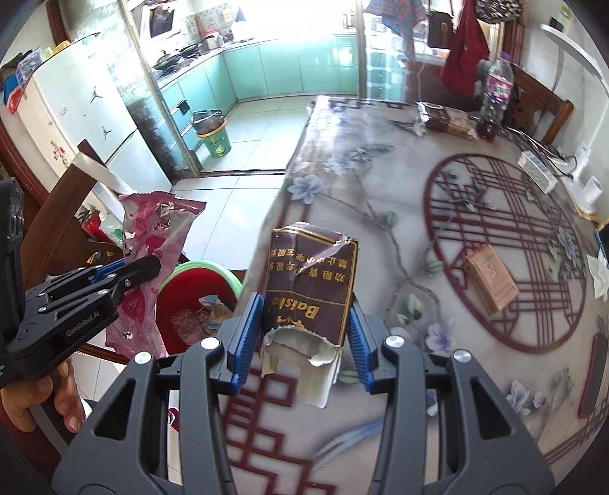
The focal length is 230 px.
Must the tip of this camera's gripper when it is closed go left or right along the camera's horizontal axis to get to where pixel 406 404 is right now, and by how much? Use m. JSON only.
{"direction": "right", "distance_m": 0.028}

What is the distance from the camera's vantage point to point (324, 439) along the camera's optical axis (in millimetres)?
184

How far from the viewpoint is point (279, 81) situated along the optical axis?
219.3 centimetres

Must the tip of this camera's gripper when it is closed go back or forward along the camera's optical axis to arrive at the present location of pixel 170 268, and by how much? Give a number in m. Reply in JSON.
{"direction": "forward", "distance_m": 0.045}

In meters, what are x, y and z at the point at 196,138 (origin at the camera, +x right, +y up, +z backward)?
(-0.972, 0.907, -1.835)

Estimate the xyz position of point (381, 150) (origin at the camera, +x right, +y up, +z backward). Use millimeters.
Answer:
(157, 177, -427)

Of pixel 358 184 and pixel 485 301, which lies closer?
pixel 485 301

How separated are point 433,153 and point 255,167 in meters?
1.422

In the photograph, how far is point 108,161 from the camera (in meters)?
1.007

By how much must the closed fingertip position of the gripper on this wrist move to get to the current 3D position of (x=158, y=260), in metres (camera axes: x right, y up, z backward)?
(-0.119, 0.019, -0.035)

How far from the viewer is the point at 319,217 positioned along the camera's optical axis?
1.147 feet

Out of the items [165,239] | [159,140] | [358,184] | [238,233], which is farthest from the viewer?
[159,140]

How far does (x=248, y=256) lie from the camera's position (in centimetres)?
122.4

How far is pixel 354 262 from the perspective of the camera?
0.116 m

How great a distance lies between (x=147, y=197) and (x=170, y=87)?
1960 millimetres

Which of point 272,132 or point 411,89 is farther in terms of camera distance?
point 272,132

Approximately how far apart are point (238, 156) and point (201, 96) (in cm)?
85.7

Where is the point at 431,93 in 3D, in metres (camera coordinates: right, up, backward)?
(0.613, 0.690, -0.834)

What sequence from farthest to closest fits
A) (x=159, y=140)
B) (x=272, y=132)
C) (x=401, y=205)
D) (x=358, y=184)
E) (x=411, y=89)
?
1. (x=272, y=132)
2. (x=159, y=140)
3. (x=411, y=89)
4. (x=358, y=184)
5. (x=401, y=205)

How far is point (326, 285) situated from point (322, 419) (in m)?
0.196

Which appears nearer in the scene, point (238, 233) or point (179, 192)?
point (238, 233)

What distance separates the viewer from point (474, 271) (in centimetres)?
24.7

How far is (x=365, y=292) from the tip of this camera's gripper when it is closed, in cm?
16.8

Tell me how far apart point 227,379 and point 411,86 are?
4.130 ft

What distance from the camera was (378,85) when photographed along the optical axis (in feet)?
3.068

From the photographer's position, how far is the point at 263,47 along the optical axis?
1840 mm

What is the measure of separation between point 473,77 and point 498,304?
3.515 ft
